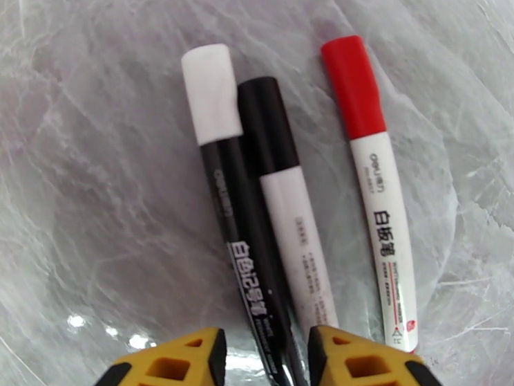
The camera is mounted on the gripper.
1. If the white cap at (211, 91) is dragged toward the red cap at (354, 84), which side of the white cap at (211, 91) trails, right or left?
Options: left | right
left
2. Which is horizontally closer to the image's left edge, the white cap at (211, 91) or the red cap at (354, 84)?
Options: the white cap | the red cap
the white cap
